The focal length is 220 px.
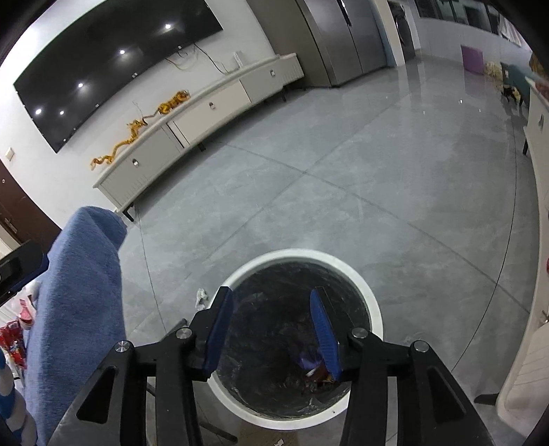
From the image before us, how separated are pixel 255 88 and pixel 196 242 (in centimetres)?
125.3

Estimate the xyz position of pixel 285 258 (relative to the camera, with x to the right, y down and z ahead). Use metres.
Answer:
(0.016, 0.054, 0.321)

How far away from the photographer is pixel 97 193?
1258 millimetres

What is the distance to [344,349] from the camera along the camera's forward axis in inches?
2.76

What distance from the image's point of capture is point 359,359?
6.4cm

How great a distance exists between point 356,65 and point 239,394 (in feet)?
7.046

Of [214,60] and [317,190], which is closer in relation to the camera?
[317,190]

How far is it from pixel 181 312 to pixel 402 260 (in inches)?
28.09

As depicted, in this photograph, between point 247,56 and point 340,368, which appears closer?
point 340,368

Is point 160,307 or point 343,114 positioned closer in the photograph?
point 160,307

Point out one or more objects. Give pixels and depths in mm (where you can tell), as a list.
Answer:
- dark wall screen (111, 65)
- round white-rimmed trash bin (373, 299): 232 mm

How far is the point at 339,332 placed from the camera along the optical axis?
80 millimetres

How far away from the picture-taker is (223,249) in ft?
2.516

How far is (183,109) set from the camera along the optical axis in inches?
47.39

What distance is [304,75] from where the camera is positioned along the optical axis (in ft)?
5.112

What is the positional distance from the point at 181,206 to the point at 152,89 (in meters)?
1.011

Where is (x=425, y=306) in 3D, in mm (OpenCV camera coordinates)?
(368, 193, 398)

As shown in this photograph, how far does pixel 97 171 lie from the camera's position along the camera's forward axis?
3.834 ft
